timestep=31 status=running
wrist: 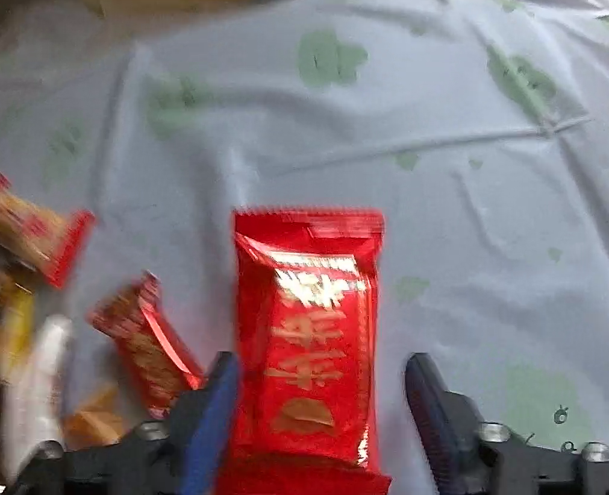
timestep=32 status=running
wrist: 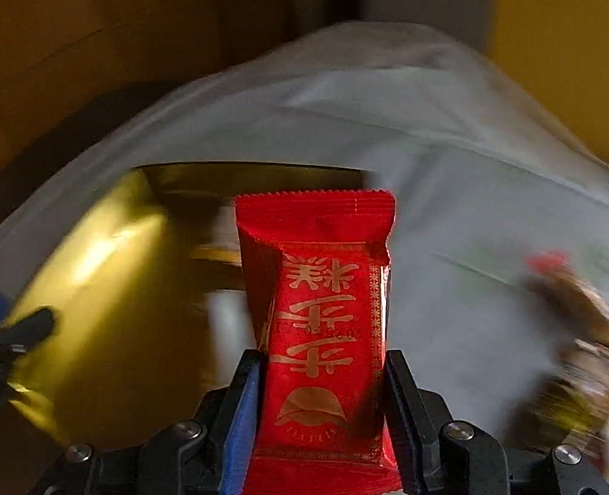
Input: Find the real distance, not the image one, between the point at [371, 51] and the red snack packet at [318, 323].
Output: 72.6 cm.
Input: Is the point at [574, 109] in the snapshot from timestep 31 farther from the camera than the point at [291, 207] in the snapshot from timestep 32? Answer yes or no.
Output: Yes.
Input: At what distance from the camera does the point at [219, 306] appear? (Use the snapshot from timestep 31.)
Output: 14.9 cm.
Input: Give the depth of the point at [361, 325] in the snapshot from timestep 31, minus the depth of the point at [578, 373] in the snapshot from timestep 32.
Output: -5.0 cm.
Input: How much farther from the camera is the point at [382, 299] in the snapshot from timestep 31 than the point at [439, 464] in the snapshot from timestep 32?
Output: 7.4 cm.
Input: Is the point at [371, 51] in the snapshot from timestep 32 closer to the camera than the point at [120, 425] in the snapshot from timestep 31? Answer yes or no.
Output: No.
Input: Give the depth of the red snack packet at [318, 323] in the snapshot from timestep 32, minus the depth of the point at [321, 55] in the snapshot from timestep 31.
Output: -9.4 cm.
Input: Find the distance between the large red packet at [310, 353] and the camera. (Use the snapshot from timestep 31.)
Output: 11.8 cm.
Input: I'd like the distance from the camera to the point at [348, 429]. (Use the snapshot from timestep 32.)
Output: 9.8 cm.
